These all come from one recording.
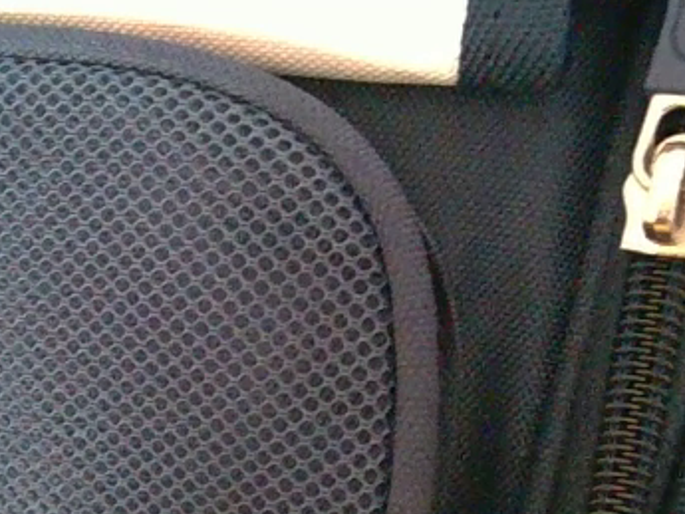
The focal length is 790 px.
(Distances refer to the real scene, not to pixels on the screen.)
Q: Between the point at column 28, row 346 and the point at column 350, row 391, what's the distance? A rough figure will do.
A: 5cm
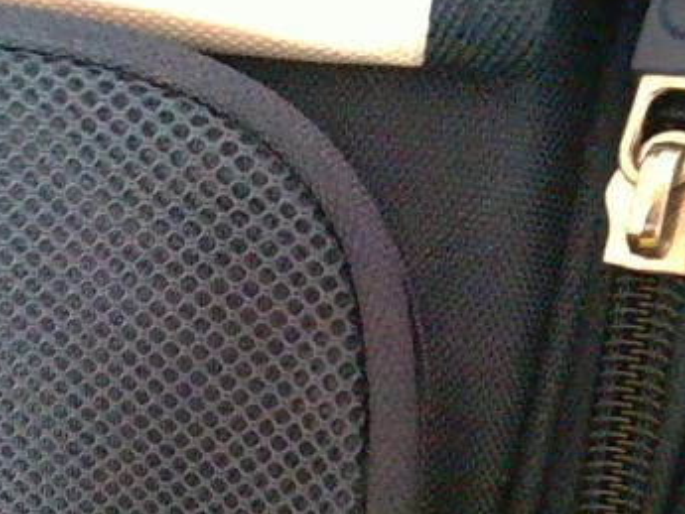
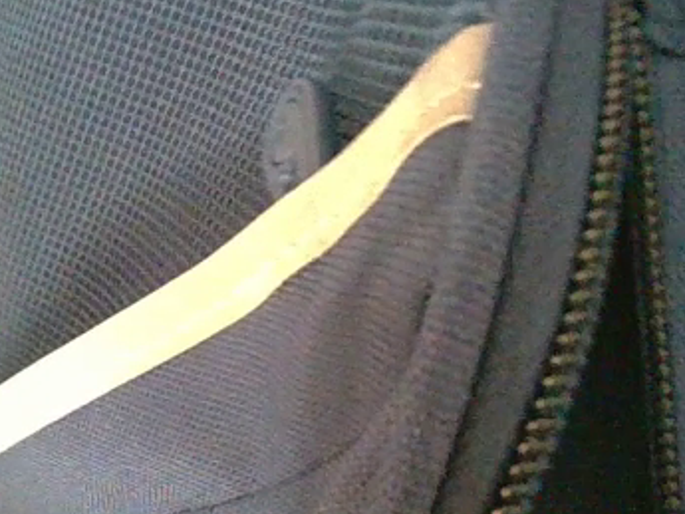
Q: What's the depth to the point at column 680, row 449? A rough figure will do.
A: 8cm
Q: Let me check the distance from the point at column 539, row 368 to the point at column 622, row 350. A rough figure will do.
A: 2cm
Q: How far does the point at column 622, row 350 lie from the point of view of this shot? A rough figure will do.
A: 9cm
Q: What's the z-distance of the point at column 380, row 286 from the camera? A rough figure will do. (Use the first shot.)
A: 10cm
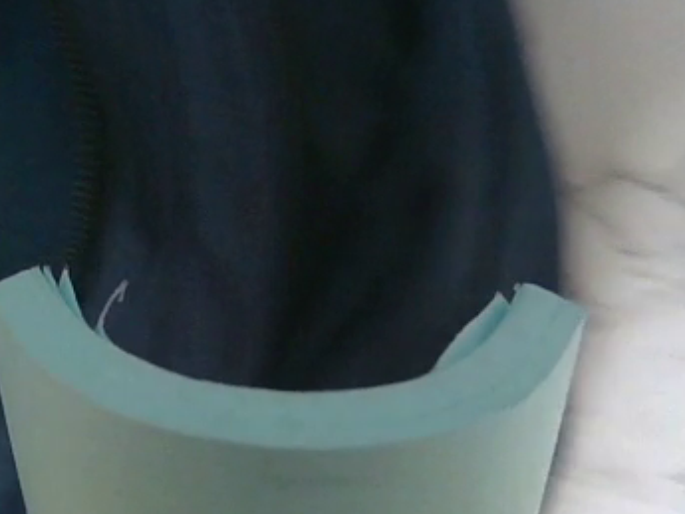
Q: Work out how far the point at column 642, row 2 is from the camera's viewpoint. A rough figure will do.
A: 18cm
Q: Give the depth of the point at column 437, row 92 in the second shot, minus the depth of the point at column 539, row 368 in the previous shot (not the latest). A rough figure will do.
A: 2cm
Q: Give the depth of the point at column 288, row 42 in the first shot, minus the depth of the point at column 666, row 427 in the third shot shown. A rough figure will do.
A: 2cm
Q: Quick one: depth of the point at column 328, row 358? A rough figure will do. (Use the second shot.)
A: 9cm
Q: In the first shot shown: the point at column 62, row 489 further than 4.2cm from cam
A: yes
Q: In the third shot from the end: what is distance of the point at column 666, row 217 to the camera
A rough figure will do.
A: 9cm
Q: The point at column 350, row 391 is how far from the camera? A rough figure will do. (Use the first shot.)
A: 10cm
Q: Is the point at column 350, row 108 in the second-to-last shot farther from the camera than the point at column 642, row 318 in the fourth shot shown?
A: no
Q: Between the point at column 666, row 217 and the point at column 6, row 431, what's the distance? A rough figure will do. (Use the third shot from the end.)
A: 8cm
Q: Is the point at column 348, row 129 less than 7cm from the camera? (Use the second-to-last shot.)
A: no
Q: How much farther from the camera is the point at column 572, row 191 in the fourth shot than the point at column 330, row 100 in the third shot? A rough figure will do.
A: 9cm
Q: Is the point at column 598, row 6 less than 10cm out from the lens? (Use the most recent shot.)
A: no
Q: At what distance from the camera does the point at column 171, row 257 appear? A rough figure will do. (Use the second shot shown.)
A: 9cm
